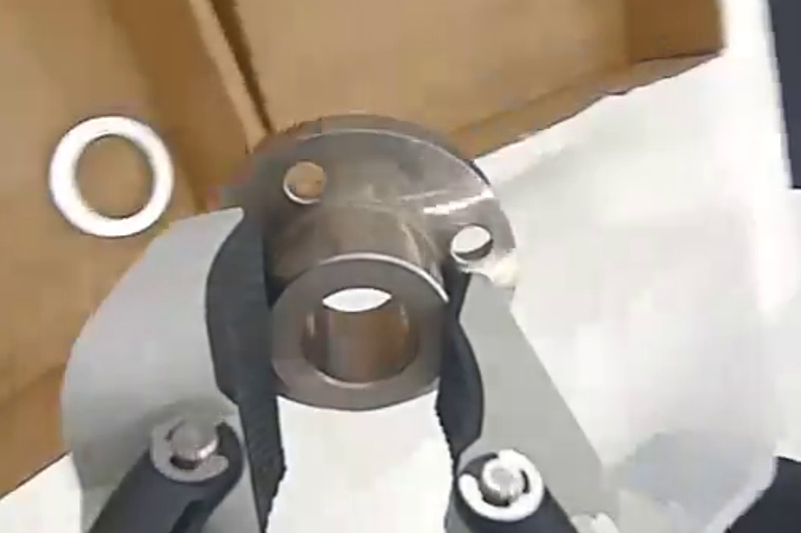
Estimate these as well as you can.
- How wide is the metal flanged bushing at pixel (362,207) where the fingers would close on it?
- Around 4.3cm across.
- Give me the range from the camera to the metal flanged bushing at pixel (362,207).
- That's 12.2cm.
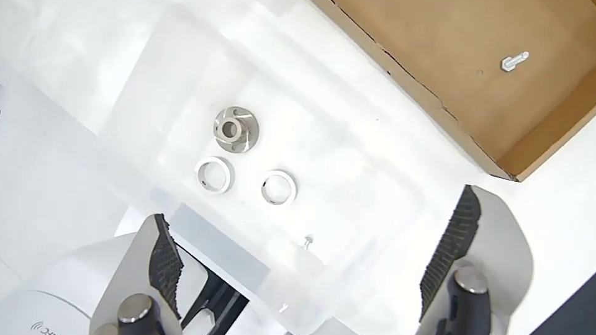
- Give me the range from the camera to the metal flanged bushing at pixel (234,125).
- That's 35.5cm.
